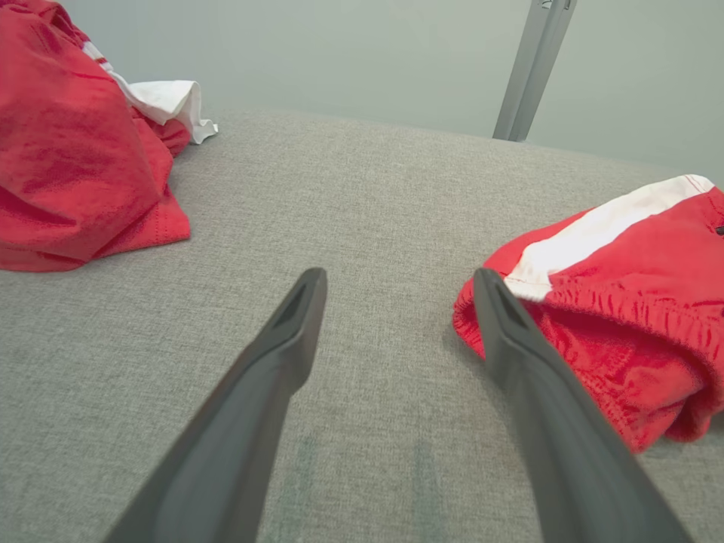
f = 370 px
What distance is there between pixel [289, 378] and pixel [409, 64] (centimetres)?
around 67.8 centimetres
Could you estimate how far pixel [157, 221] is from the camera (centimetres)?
around 23.1 centimetres
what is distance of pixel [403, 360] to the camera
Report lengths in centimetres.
around 18.6 centimetres
